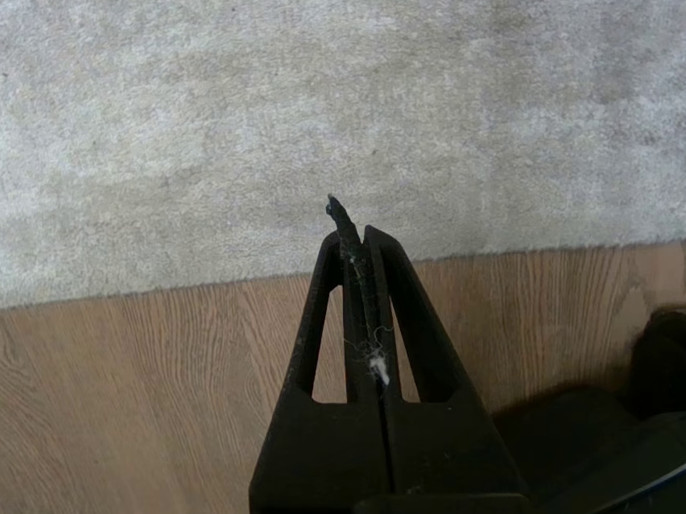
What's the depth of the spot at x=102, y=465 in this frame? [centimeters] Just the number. 63.0
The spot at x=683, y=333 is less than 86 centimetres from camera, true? Yep
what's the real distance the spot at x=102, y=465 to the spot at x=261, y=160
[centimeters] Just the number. 44.8
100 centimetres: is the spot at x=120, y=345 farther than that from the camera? Nope
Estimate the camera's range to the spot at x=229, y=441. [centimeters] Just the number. 61.2
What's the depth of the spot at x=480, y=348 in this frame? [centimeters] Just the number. 56.3
